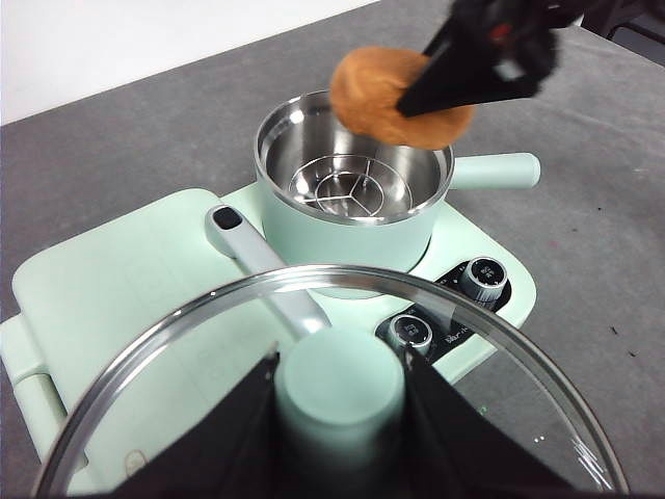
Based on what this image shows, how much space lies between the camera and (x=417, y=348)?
1.085 ft

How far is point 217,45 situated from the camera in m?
0.704

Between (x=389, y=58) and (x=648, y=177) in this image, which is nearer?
(x=389, y=58)

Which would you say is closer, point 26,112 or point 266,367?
point 266,367

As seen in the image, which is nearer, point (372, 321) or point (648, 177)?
point (372, 321)

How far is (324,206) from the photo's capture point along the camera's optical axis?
1.320 ft

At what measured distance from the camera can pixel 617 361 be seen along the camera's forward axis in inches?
16.65

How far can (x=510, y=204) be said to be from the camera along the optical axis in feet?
1.783

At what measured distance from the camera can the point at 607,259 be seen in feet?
1.639

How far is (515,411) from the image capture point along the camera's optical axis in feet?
1.264

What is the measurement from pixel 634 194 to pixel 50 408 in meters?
0.619

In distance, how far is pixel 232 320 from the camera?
1.070 ft

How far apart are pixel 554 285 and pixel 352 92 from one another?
0.298 meters

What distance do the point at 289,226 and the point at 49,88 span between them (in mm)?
442

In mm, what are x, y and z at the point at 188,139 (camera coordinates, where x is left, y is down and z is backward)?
(186, -135, -579)

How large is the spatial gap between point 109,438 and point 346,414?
9.49 inches

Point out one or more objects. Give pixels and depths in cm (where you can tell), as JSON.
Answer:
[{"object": "potato", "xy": [387, 96], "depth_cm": 30.2}, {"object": "steamer", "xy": [354, 209]}, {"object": "glass lid", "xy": [499, 385]}]

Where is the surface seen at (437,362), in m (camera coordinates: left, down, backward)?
(-0.070, 0.081, -0.341)
